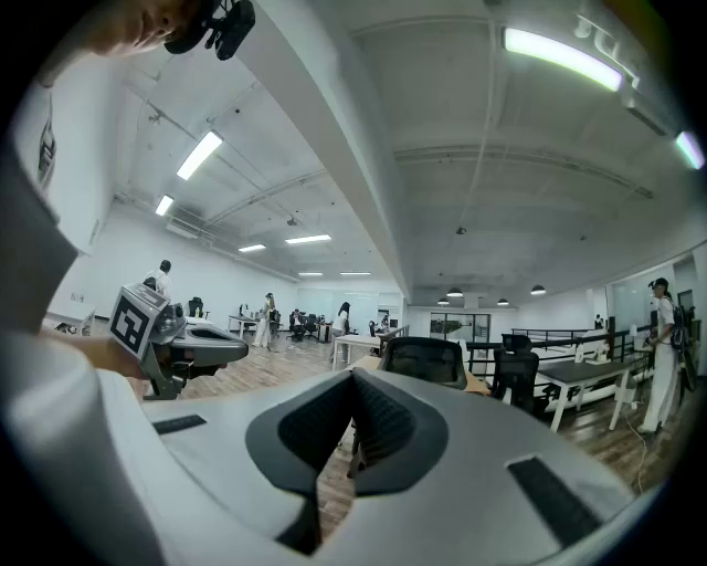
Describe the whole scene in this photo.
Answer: A wide fisheye view shows a large, bright indoor workspace with desks, chairs and a wood-look floor, seen from a gripper whose dark-padded jaws are in the foreground. Several people are standing or sitting around the room, and part of a person's face is visible close up at the top left. Another gripper-like device with a black and white square marker is on the left.
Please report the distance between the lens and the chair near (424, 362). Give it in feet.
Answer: Roughly 1.9 feet.
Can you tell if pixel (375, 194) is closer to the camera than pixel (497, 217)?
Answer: Yes.
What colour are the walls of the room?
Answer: White
